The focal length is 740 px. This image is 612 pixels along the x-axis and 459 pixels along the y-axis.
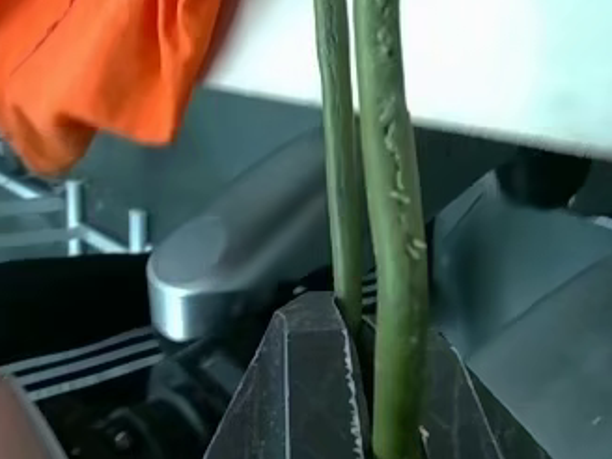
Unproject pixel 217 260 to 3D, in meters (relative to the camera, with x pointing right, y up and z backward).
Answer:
(-0.054, -0.019, -0.461)

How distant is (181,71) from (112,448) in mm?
188

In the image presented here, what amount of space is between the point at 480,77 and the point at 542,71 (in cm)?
1.3

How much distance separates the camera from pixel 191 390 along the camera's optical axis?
37.1cm

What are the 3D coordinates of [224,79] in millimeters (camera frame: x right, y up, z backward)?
(-22, 41, -204)

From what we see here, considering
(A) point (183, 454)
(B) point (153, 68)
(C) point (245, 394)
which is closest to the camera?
(C) point (245, 394)

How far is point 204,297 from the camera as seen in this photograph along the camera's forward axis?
454 mm

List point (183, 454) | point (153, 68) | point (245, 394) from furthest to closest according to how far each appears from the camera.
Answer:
point (183, 454)
point (153, 68)
point (245, 394)

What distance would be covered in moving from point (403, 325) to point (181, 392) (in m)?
0.33

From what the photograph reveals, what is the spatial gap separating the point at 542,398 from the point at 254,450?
26.2 centimetres

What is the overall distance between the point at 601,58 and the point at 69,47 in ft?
0.62

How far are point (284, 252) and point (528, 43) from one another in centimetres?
34.8

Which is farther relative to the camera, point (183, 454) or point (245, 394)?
point (183, 454)

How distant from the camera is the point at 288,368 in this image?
0.07 metres

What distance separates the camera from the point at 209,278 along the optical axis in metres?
0.46

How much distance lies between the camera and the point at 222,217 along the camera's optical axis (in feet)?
1.58

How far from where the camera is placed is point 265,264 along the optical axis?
0.47m

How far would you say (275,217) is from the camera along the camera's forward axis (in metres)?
0.48

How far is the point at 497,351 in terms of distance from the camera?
1.083 feet

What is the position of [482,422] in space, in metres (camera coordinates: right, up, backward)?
(0.016, -0.018, -0.067)

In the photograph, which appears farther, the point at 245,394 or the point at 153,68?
the point at 153,68

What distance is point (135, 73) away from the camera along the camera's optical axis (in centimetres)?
22.8
